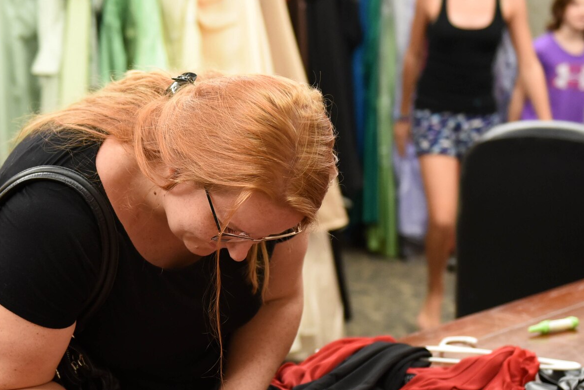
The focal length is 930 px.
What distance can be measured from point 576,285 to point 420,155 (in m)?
1.79

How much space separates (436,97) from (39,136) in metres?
2.67

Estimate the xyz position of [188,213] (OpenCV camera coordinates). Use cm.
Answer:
(-13, 2, 112)

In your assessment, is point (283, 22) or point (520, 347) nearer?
point (520, 347)

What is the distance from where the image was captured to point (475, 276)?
2388 millimetres

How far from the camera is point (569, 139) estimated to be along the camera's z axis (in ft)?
7.37

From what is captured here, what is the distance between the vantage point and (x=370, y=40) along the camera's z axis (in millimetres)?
4832

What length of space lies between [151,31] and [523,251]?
1.26 metres

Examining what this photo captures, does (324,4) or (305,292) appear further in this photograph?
(324,4)

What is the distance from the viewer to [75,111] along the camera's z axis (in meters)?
1.27

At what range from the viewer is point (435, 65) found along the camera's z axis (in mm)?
3744

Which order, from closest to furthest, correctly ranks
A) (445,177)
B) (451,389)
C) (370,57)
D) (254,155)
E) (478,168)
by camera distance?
1. (254,155)
2. (451,389)
3. (478,168)
4. (445,177)
5. (370,57)

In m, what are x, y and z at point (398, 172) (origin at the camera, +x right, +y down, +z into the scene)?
(0.57, -0.12, 4.95)

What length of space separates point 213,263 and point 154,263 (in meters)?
0.09

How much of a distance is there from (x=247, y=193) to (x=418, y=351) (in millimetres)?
572

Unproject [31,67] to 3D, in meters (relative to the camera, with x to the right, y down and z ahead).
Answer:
(-0.81, -0.39, 2.88)

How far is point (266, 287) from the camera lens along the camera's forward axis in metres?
1.38

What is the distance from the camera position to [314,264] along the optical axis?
296 cm

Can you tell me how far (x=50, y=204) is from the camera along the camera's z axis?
113 cm

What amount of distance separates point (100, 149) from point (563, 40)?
11.5ft

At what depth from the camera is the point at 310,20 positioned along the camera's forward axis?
13.1 feet

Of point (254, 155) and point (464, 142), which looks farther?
point (464, 142)

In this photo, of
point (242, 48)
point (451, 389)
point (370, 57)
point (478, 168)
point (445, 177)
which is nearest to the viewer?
point (451, 389)
